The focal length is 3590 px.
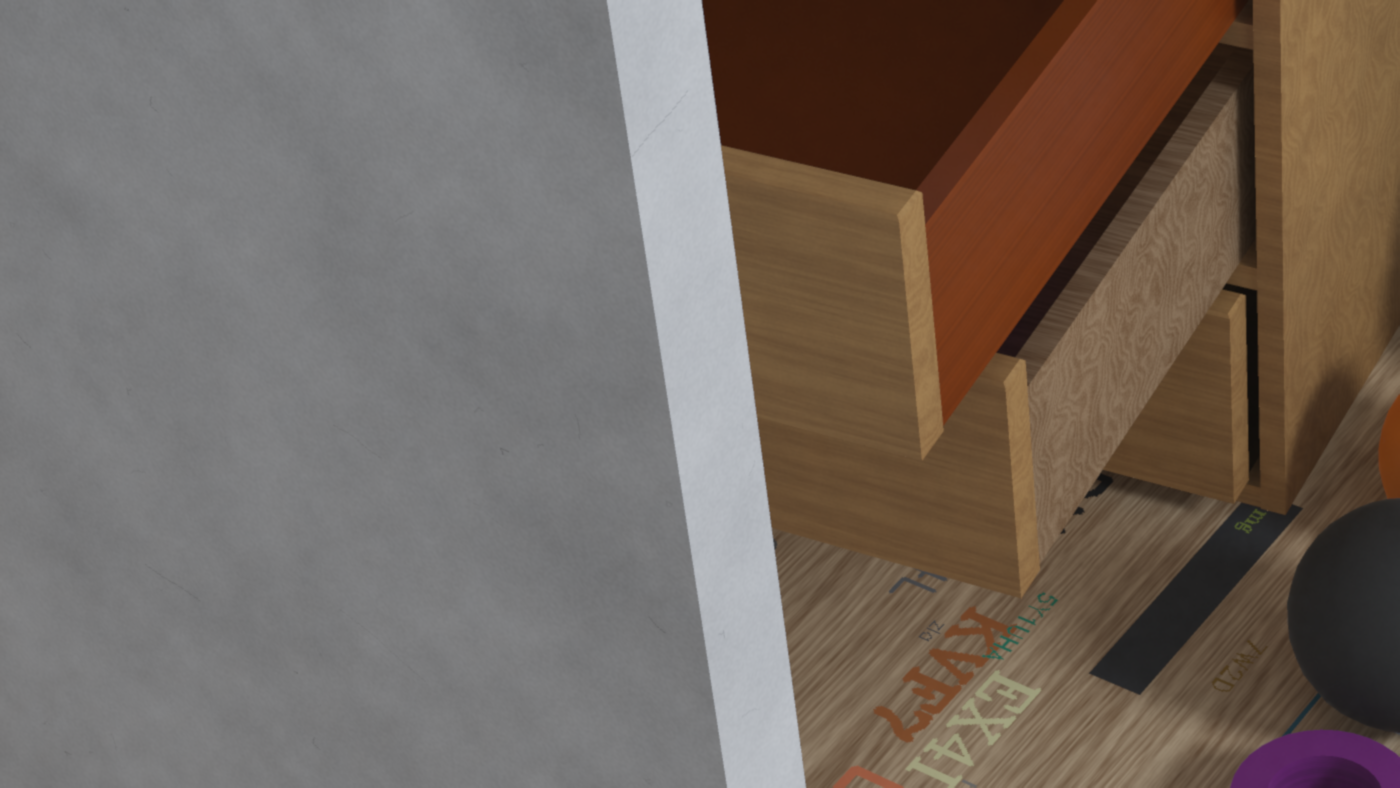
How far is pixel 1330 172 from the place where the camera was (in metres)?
1.065

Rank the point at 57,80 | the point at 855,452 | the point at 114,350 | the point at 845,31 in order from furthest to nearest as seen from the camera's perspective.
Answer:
the point at 845,31
the point at 855,452
the point at 114,350
the point at 57,80

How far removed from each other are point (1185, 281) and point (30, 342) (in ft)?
1.423

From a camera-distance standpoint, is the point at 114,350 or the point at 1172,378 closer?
the point at 114,350

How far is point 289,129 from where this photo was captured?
22.71 inches

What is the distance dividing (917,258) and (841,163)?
0.431ft

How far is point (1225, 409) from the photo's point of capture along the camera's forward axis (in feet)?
3.532

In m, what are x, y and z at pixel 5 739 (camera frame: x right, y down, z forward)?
(-0.152, 0.075, 0.783)

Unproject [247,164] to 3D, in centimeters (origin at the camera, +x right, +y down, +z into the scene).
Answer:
(-7.4, -3.8, 59.0)

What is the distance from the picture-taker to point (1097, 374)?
38.20 inches

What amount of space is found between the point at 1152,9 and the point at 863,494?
149 millimetres

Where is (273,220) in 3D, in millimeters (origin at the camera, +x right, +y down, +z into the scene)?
(-71, -29, 595)

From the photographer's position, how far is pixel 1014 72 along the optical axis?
0.885m

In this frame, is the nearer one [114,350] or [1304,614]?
[114,350]

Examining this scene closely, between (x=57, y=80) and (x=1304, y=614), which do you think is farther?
(x=1304, y=614)

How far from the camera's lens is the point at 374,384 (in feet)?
1.986

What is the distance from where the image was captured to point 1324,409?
111.8 cm

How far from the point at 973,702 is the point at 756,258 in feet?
0.821

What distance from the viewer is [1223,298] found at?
3.476 feet

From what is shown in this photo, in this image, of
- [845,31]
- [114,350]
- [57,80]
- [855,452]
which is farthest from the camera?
[845,31]

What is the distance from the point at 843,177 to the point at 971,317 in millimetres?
64

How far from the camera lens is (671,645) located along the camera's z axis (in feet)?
1.952

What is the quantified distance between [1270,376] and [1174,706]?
10.5 cm
